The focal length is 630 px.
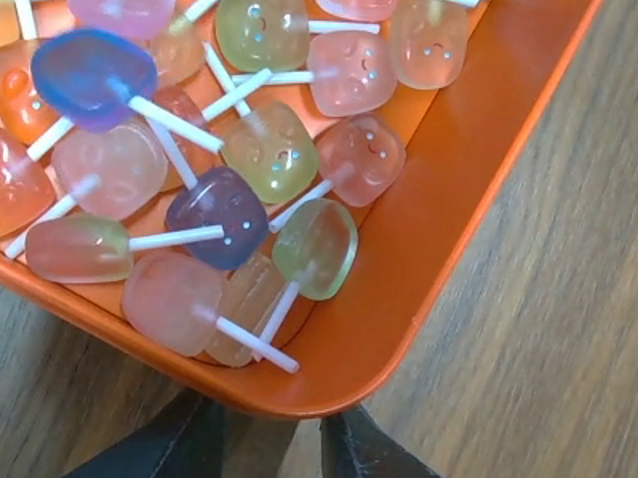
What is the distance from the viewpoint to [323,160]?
0.152 meters

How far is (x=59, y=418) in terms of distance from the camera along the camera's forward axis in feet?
0.456

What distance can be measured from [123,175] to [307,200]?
0.041 metres

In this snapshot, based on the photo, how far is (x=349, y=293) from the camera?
0.141m

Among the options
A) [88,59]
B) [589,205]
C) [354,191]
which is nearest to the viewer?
[88,59]

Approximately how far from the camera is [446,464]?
0.174 meters

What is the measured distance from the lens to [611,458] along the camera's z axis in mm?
194

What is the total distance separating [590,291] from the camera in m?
0.191

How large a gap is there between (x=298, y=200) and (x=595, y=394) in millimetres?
115

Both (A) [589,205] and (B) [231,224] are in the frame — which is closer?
(B) [231,224]

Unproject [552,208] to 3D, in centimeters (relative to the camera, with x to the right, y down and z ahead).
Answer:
(6.9, -0.9, 18.6)

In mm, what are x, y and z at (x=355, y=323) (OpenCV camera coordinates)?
(8, 18, 130)

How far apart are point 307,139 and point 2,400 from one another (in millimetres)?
91

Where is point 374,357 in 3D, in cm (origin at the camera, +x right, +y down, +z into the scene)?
(1.0, 2.2, 11.6)

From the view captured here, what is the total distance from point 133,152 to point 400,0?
0.073m

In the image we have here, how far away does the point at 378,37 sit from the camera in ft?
0.502

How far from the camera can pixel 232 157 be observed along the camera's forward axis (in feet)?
0.464

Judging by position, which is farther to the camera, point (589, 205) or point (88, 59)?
point (589, 205)

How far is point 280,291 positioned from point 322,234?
1.7 cm

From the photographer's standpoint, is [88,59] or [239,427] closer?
[88,59]

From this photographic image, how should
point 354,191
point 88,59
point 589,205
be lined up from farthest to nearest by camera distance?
point 589,205 → point 354,191 → point 88,59

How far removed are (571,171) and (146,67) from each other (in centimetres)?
12.6

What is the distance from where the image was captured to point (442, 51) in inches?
6.17
